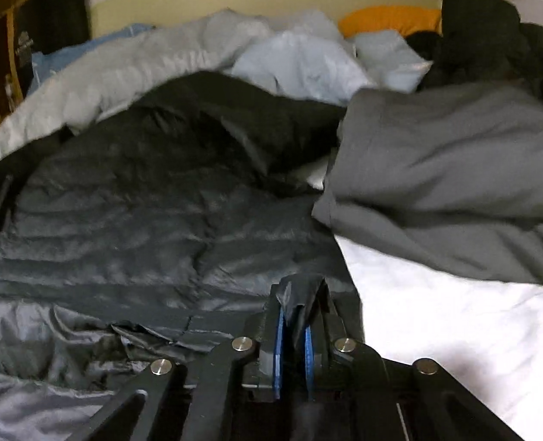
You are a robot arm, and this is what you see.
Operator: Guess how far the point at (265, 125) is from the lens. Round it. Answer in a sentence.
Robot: From the lens, the point at (265, 125) is about 9 inches away.
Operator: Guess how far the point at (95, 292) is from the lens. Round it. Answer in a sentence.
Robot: From the lens, the point at (95, 292) is about 7 inches away.
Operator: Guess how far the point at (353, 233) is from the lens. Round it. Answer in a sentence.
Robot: From the lens, the point at (353, 233) is about 7 inches away.
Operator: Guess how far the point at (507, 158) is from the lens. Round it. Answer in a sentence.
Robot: From the lens, the point at (507, 158) is about 5 inches away.
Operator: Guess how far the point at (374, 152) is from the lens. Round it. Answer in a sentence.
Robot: From the lens, the point at (374, 152) is about 7 inches away.
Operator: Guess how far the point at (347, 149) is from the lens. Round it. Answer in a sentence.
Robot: From the lens, the point at (347, 149) is about 7 inches away.
